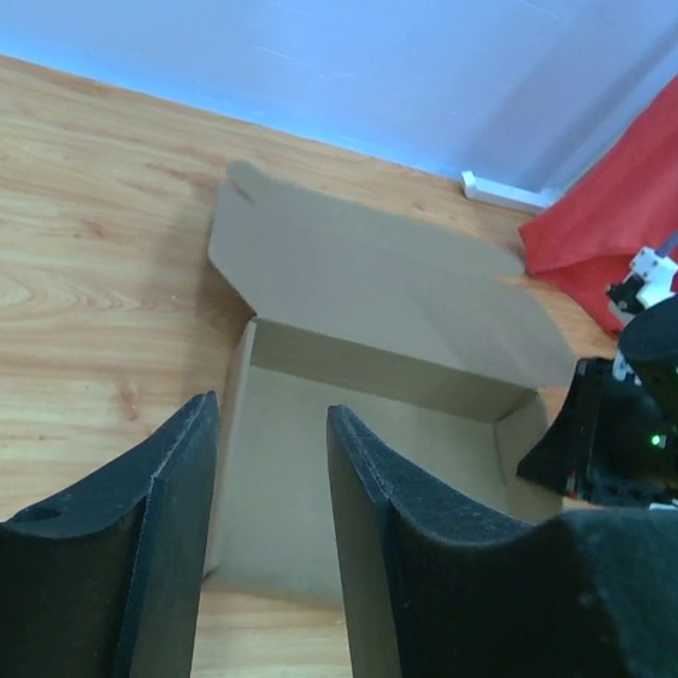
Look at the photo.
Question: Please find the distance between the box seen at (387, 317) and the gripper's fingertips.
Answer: 37.0 cm

